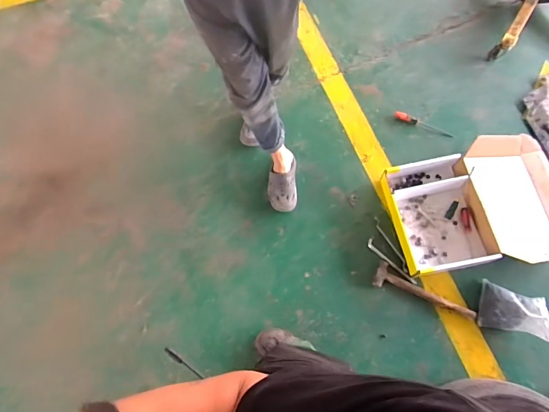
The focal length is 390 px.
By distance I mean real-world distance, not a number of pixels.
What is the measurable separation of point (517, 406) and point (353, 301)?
0.60 metres

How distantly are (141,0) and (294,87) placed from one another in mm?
949

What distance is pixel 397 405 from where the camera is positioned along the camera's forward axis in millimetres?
230

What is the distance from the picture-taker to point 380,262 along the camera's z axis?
60.13 inches

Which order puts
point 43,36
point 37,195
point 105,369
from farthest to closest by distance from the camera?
1. point 43,36
2. point 37,195
3. point 105,369

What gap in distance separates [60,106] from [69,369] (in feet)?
3.83

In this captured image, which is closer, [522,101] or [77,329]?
[77,329]

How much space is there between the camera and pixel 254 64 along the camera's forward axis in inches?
48.55

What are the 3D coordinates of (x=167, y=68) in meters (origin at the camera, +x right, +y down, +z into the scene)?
(-0.516, -0.666, 1.894)

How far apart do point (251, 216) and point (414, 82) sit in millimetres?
1061

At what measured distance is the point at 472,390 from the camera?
122.6cm

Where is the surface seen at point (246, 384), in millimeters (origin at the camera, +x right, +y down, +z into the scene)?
(-27, 173, 376)

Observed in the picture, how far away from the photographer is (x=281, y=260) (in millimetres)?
1543

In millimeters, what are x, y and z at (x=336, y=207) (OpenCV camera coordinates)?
(264, 6, 1630)

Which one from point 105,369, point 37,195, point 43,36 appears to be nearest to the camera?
point 105,369

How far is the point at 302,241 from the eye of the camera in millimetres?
1564

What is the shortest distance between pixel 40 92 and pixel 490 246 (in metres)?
2.09

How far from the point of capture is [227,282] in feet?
4.98

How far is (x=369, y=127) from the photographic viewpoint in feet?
5.65

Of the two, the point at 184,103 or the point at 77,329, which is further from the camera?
the point at 184,103

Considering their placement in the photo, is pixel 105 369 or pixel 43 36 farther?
pixel 43 36

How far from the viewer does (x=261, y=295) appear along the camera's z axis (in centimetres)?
151.5

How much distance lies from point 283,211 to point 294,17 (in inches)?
29.12
